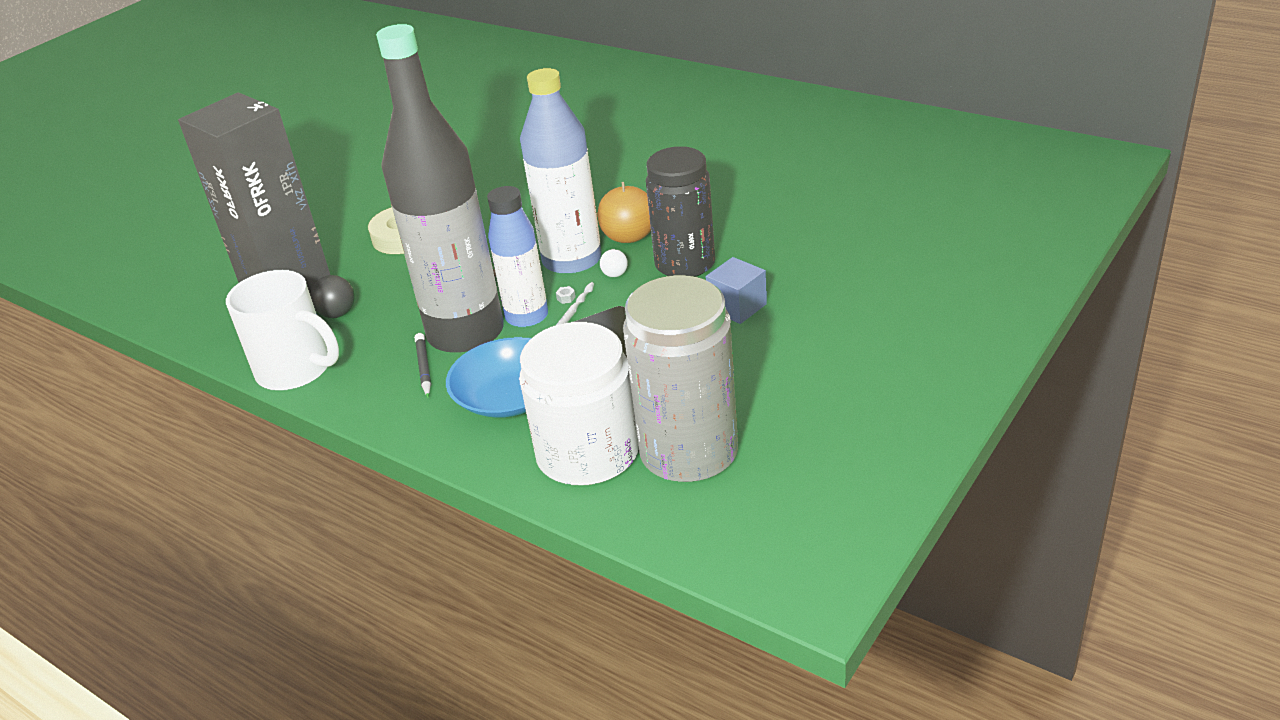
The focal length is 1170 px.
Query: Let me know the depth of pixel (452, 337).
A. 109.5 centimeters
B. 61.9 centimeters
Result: A
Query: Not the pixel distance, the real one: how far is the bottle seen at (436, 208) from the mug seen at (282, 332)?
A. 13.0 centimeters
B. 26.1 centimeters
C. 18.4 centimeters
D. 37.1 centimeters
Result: C
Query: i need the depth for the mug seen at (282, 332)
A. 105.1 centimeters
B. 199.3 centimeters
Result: A
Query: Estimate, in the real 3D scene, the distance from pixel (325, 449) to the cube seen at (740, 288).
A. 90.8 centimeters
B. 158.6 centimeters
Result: B
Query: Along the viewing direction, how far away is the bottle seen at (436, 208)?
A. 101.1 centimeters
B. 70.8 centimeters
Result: A
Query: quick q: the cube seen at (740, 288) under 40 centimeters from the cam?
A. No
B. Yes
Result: A
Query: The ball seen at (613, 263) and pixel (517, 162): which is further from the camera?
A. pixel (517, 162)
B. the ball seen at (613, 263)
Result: A
